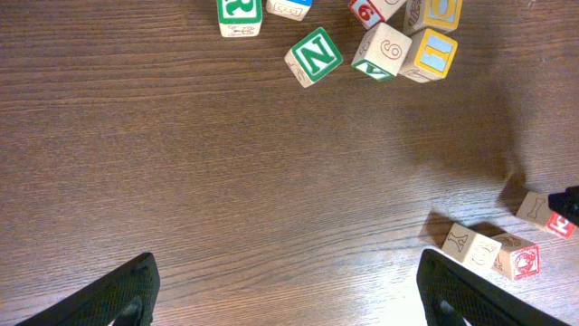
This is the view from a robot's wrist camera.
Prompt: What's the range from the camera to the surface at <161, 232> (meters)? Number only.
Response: 0.242

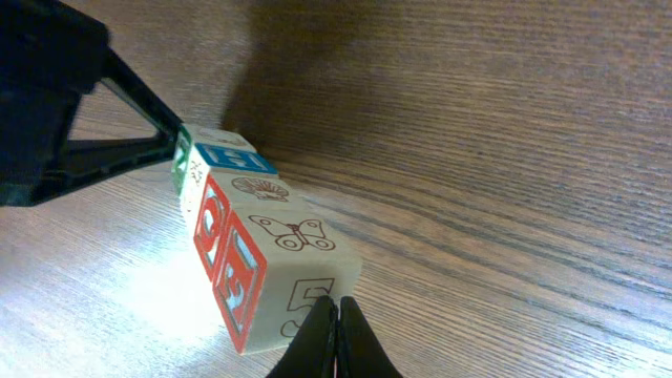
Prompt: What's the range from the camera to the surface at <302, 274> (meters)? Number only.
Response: 0.091

